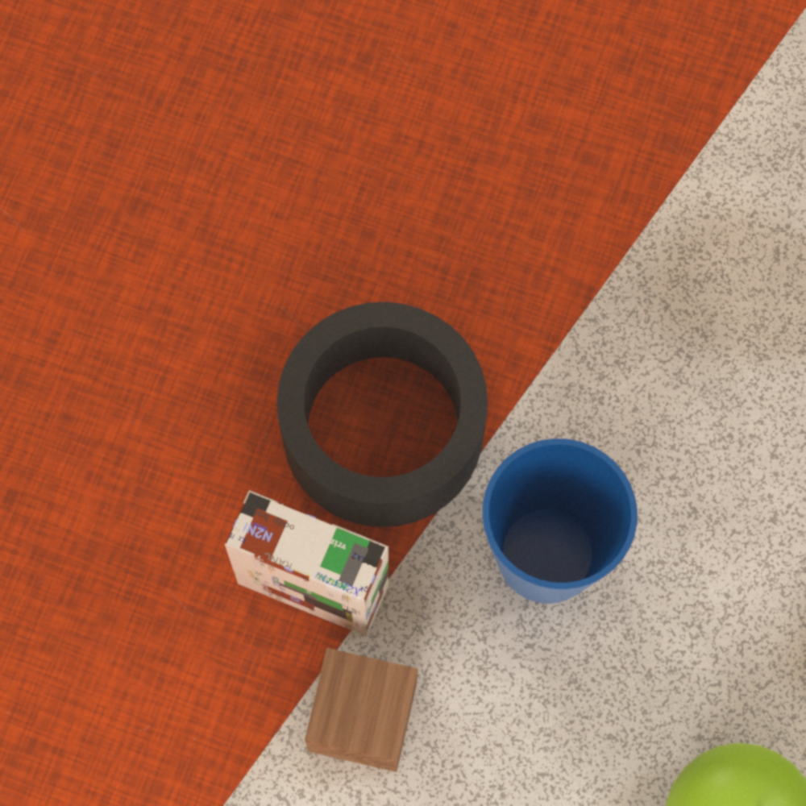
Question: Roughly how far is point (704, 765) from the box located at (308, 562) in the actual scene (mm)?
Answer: roughly 204 mm

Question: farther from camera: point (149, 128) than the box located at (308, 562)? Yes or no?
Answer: yes

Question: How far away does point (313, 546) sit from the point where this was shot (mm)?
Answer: roughly 956 mm

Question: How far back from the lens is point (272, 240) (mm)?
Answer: roughly 1093 mm

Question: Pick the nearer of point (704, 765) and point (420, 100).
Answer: point (704, 765)

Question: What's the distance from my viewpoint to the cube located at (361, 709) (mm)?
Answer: roughly 978 mm

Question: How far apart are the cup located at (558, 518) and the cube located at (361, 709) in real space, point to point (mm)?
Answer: roughly 145 mm

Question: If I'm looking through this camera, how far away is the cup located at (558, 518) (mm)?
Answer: roughly 1046 mm

